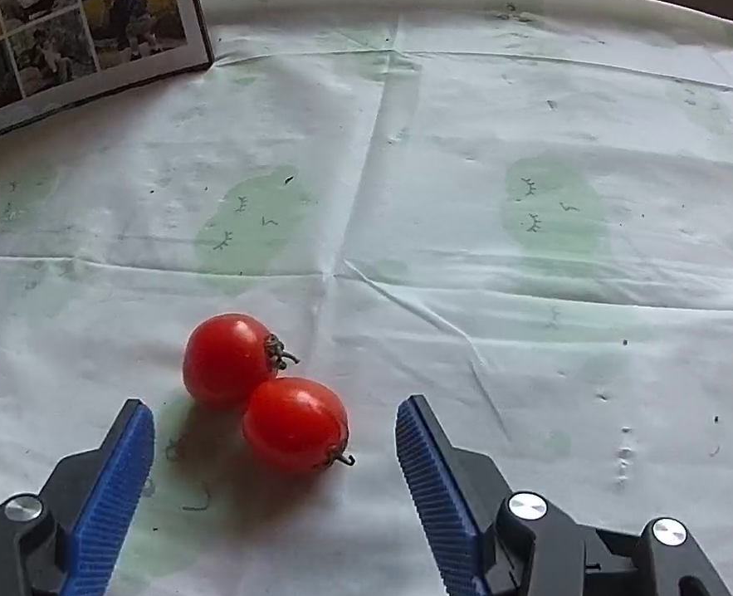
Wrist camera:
Prompt: I need to know which of the tabletop at (571,261) and the spot at pixel (261,459) is farther from the camera. Answer in a sentence.
Response: The tabletop at (571,261) lies farther out.

Prompt: I need to know which of the spot at pixel (285,145) and the spot at pixel (190,264) is farther from the camera. Answer in a sentence.
Response: The spot at pixel (285,145) lies farther out.

Prompt: I need to know which of the spot at pixel (517,357) and the spot at pixel (121,515) is farther from the camera. Answer in a sentence.
Response: The spot at pixel (517,357) lies farther out.

Prompt: I need to know which of the spot at pixel (524,7) and the spot at pixel (222,258) is farther from the camera. Answer in a sentence.
Response: The spot at pixel (524,7) lies farther out.

Prompt: What's the distance between the tabletop at (571,261) and the spot at pixel (121,515)? Roughly is fine. Tell me briefly.
Response: ~165 mm

Prompt: If you measured straight from the spot at pixel (285,145) to the spot at pixel (222,258) with a ruler, what would you get? Roughly is fine. Tell me briefly.
Response: Around 77 mm.

Prompt: Measure the spot at pixel (190,264) to the spot at pixel (517,357), straight line. Roughly is fine. Tell me briefly.
Response: 128 mm or so.

